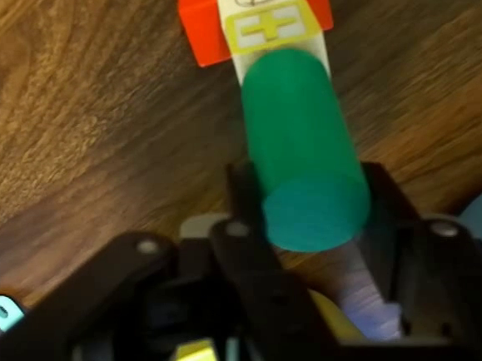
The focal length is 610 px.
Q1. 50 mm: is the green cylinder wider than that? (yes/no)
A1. no

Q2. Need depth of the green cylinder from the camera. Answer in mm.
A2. 155

